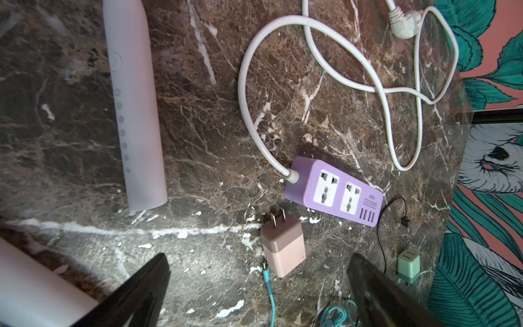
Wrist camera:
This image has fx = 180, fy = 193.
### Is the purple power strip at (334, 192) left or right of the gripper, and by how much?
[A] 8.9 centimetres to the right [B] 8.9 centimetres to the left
[A]

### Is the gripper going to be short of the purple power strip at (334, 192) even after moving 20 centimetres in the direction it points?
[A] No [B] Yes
[A]

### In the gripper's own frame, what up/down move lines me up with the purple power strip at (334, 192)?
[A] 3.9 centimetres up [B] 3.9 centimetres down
[B]

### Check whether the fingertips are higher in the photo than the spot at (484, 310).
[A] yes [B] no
[A]

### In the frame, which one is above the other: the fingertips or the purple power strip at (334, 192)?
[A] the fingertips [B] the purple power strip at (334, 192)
[B]

